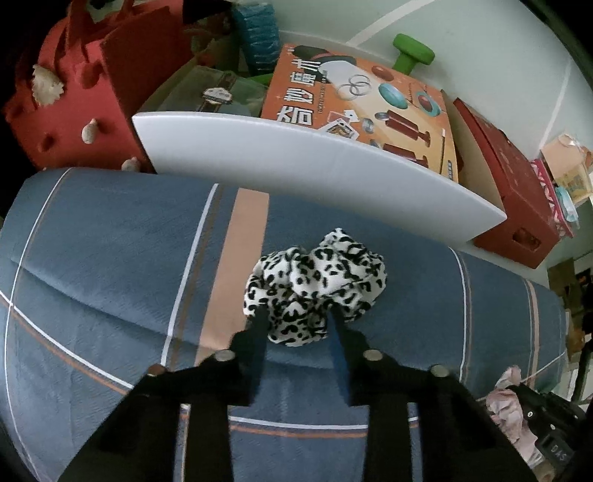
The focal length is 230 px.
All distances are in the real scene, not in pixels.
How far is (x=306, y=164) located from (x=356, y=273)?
0.104 m

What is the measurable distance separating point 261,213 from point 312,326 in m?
0.089

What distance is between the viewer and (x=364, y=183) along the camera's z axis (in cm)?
18.3

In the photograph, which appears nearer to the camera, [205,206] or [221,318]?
[221,318]

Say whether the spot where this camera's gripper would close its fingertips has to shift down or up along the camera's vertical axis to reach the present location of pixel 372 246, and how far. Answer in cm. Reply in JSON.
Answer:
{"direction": "up", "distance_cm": 4.1}

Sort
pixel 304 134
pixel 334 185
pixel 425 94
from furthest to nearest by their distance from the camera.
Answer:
pixel 425 94 → pixel 334 185 → pixel 304 134

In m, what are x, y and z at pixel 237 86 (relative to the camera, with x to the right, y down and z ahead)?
(-0.061, -0.178, 0.187)

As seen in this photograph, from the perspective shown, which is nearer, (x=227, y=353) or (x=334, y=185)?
(x=227, y=353)

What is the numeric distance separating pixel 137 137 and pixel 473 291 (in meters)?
0.368

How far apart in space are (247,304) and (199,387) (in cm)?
7.0

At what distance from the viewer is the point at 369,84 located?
204 mm

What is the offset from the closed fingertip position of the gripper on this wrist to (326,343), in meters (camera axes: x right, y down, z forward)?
(0.020, 0.022, 0.008)

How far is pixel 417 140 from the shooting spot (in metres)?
0.204

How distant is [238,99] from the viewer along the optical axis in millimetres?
183

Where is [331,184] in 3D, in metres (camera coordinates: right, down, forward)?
(0.031, -0.061, 0.189)

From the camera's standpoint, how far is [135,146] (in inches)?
6.62

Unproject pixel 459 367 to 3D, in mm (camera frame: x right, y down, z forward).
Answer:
(148, 102, 147)

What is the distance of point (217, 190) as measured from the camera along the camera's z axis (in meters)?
0.166

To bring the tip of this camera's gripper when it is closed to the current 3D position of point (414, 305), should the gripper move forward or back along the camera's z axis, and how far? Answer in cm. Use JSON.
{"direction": "forward", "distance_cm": 2.9}

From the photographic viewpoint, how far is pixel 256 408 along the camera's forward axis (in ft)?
0.382

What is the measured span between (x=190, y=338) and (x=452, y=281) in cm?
22.0

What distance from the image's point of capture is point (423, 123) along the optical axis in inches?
8.18

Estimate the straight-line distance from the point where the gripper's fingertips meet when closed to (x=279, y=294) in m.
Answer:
0.018

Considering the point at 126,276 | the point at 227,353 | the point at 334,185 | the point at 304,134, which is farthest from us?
the point at 334,185

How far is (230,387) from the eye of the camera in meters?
0.063

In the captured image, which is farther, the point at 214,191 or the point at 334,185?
the point at 334,185

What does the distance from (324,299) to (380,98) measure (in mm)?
235
